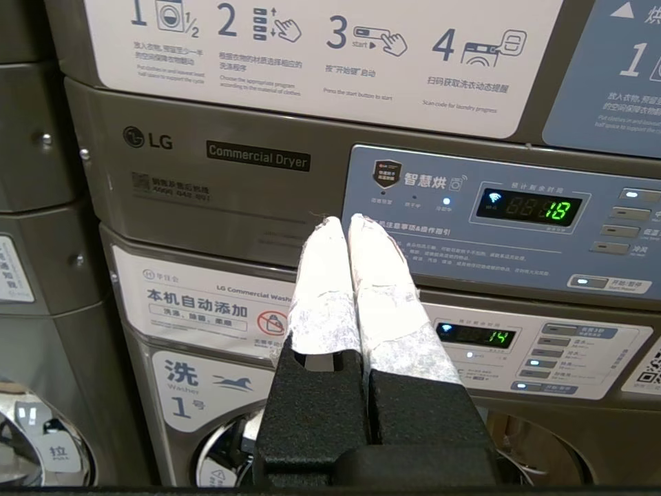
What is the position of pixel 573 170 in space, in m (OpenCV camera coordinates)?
(0.163, -0.052, 0.310)

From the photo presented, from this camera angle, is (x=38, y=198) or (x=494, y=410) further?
(x=494, y=410)

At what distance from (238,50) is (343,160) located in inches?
3.84

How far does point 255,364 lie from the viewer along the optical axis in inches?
17.84

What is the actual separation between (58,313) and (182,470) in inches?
11.33

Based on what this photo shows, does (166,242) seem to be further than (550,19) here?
Yes

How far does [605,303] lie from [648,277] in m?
0.036

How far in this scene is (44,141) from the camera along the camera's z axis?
1.229 ft

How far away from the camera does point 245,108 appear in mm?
300

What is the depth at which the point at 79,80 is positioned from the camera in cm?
31.1

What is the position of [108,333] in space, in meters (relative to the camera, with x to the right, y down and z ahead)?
(-0.267, 0.102, 0.526)

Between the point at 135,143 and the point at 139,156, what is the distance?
1.1cm

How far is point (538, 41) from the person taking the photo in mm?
263

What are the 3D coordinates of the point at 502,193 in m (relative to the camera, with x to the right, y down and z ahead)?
(0.120, -0.038, 0.321)

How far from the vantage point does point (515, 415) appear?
474mm

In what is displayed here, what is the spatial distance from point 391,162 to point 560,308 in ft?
0.657

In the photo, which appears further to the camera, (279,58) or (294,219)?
(294,219)

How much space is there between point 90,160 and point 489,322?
0.362 meters

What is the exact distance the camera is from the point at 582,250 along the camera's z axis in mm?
346

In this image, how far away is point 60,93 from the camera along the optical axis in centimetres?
36.4

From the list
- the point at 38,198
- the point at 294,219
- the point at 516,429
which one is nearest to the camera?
the point at 294,219

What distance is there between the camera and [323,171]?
0.319m

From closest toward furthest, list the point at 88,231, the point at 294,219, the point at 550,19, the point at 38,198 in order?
the point at 550,19
the point at 294,219
the point at 38,198
the point at 88,231
